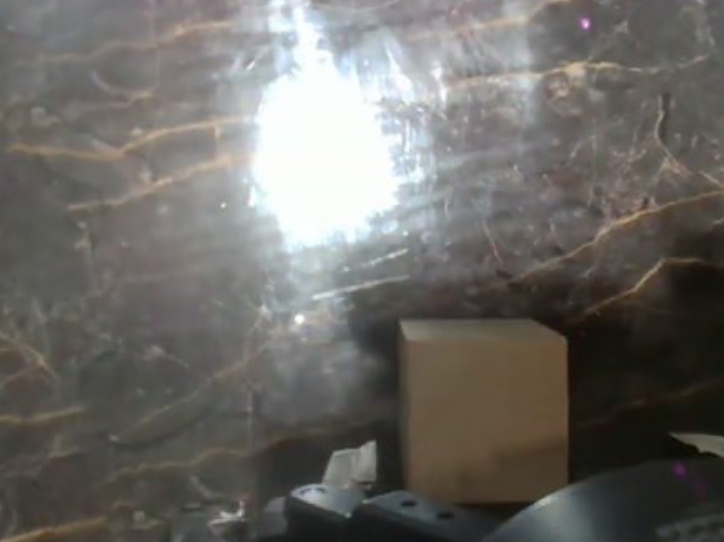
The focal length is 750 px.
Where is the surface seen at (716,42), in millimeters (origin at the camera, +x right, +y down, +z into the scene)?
(126, -81, 266)

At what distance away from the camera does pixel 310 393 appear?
0.272 m

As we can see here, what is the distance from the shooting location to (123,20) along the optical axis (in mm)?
265

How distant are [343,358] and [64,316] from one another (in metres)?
0.100

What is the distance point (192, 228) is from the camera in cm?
26.9

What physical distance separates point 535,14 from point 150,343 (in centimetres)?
17.9

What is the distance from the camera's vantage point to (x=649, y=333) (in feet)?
0.889

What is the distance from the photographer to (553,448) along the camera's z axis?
22.1 cm

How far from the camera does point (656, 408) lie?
0.893 ft

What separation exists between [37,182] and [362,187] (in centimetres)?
11.3

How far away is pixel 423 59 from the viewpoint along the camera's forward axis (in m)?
0.266

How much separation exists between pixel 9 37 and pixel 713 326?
0.879 ft

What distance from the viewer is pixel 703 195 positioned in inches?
10.57

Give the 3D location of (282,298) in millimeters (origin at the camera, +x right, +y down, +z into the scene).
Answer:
(-29, 10, 270)

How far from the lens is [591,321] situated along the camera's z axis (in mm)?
271

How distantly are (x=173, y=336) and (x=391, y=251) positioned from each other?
0.274 feet

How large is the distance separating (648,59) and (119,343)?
21.3 centimetres

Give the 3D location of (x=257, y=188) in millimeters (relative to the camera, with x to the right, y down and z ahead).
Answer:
(-37, -29, 268)
